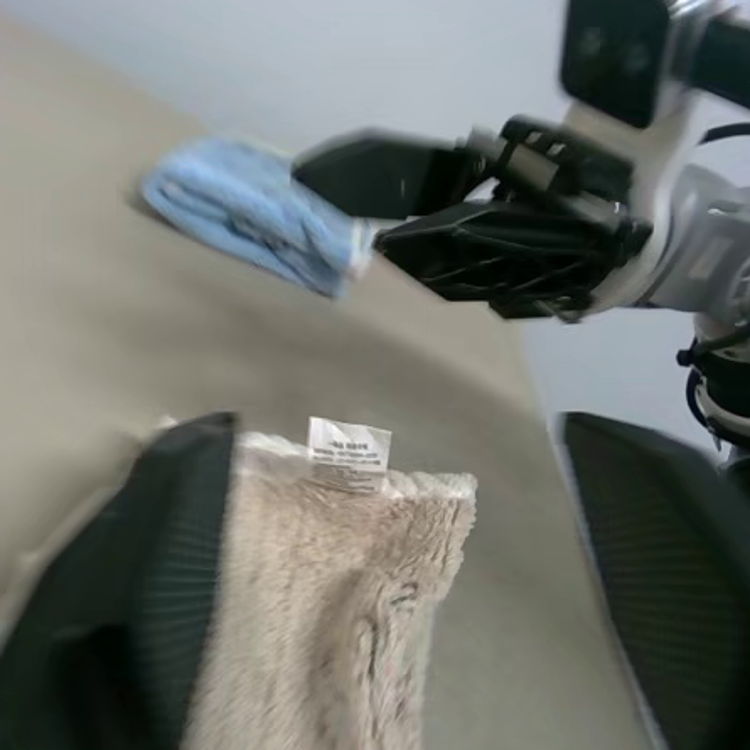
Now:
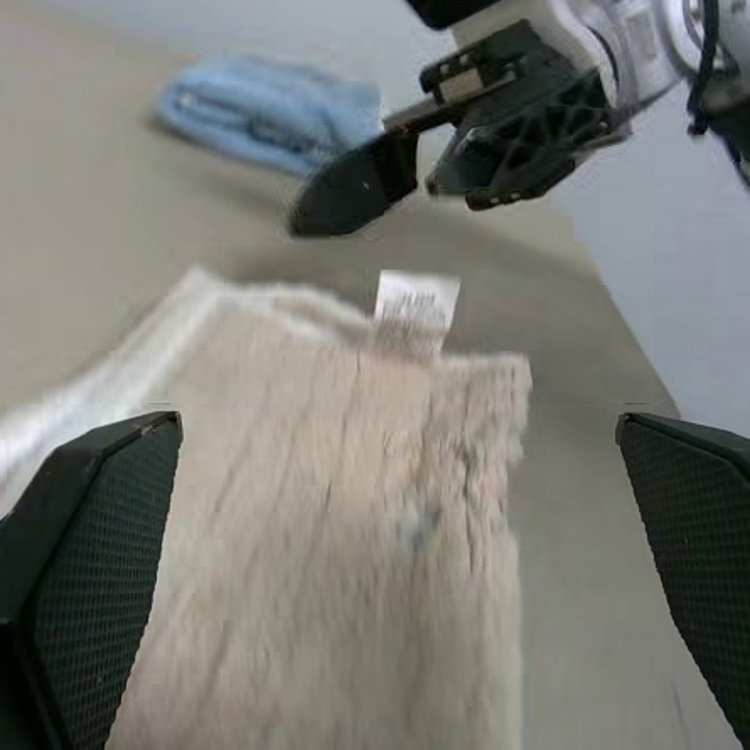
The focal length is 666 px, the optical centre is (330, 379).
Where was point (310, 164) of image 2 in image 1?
[284, 263]
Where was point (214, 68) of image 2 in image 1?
[204, 157]
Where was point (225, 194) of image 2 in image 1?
[199, 296]
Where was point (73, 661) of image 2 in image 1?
on the gripper
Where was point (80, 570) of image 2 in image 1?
on the gripper
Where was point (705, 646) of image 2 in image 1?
on the gripper
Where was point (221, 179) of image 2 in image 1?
[197, 276]
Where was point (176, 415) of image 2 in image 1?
on the gripper
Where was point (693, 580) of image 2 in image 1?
on the gripper
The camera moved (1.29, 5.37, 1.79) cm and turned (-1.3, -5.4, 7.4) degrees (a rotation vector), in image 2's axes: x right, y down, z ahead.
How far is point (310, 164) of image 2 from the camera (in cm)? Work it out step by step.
Match in image 1: (284, 263)
Lens distortion: small
Without the rotation = (284, 263) rotated by (1.3, 5.4, -7.4) degrees = (331, 251)
Parallax in y = 251 − 164 = 87 px
Pixels from centre = 251 − 379 = -128 px
Depth = (focal length × move down − pixels from centre × move ahead) ÷ parallax = (666 × 5.37 − (-128) × 1.79) ÷ 87 = (3576.42 − (-229.12)) ÷ 87 = 3805.54 ÷ 87 = 43.7 cm
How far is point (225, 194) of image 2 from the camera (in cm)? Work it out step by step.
Match in image 1: (199, 296)
Lens distortion: small
Without the rotation = (199, 296) rotated by (1.3, 5.4, -7.4) degrees = (252, 295)
Parallax in y = 295 − 194 = 101 px
Pixels from centre = 295 − 379 = -84 px
Depth = (focal length × move down − pixels from centre × move ahead) ÷ parallax = (666 × 5.37 − (-84) × 1.79) ÷ 101 = (3576.42 − (-150.36)) ÷ 101 = 3726.78 ÷ 101 = 36.9 cm
